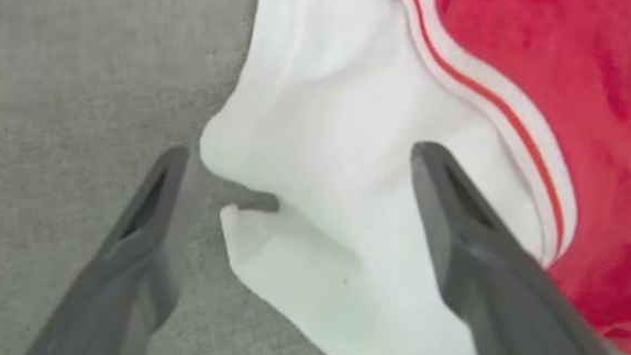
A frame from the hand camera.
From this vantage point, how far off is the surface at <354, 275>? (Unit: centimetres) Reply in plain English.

The surface at <354, 275> has a depth from the camera of 15.2 cm.

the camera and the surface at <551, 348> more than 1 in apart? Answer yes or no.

Yes.

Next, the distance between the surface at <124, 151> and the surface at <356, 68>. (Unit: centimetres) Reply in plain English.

The real-world distance between the surface at <124, 151> and the surface at <356, 68> is approximately 8.2 cm.

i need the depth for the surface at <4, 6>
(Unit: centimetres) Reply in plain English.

In this image, the depth of the surface at <4, 6> is roughly 17.9 cm.

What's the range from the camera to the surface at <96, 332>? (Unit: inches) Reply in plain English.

The surface at <96, 332> lies at roughly 2.7 in from the camera.

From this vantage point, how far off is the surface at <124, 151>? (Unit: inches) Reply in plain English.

The surface at <124, 151> sits 7.1 in from the camera.

